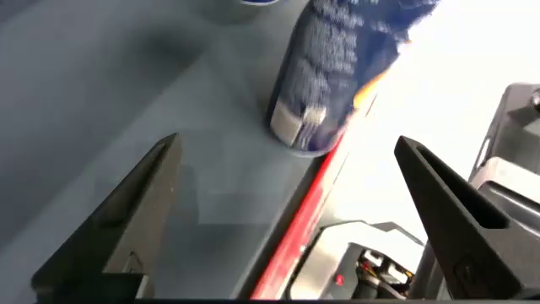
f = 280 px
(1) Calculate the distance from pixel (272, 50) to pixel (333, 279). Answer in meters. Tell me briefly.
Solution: Straight-line distance, pixel (272, 50) to pixel (333, 279): 0.810 metres.
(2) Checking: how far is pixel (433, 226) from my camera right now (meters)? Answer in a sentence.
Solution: Pixel (433, 226) sits 0.096 metres from the camera.
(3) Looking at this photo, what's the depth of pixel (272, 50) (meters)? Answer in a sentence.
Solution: Measured from the camera, pixel (272, 50) is 0.263 metres away.
